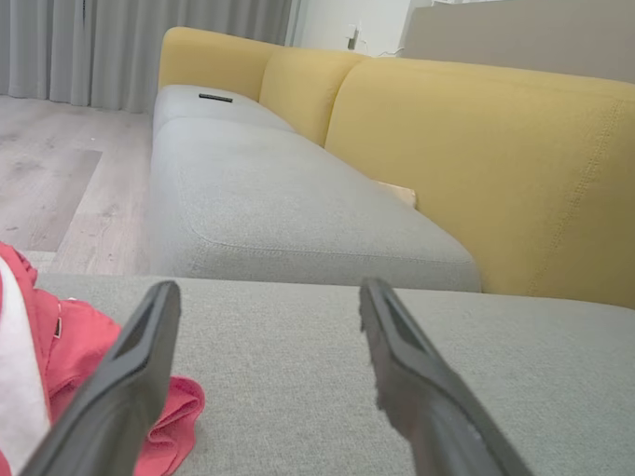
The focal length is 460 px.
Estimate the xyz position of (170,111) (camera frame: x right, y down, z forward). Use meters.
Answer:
(-0.591, -0.511, 1.792)

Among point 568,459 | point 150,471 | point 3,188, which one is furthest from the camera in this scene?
point 3,188

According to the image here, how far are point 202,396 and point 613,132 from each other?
775 mm

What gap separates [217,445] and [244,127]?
130.9 centimetres

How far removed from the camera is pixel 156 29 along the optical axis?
11.005 feet

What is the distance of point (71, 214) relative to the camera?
4.694ft

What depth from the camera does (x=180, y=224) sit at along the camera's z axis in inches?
28.95

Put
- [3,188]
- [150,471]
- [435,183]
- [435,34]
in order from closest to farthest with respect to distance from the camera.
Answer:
[150,471] → [435,183] → [3,188] → [435,34]

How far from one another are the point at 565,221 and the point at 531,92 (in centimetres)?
26.8

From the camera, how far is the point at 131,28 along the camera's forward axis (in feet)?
10.846

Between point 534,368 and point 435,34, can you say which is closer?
point 534,368

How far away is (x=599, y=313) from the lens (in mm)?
641

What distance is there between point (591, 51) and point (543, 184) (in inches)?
21.13

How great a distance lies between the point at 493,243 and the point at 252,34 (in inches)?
128.44

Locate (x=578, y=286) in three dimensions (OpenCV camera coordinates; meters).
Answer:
(0.460, 0.087, 0.848)

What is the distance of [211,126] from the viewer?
1395 millimetres

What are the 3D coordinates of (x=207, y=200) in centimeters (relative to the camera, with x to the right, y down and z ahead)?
(-19.2, -6.5, 78.1)

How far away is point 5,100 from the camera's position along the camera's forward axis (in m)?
2.986

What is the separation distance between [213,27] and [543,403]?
145.76 inches

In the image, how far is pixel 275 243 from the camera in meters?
0.707

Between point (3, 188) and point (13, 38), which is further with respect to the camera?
point (13, 38)

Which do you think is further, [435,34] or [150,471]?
[435,34]

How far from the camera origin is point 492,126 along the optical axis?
95.4cm
